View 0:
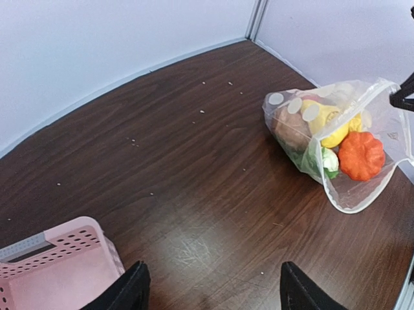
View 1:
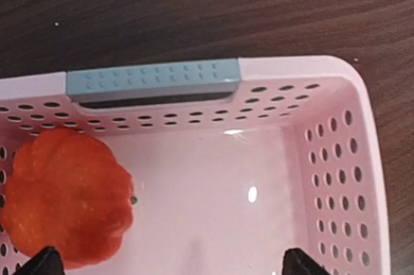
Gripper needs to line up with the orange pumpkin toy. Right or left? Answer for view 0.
right
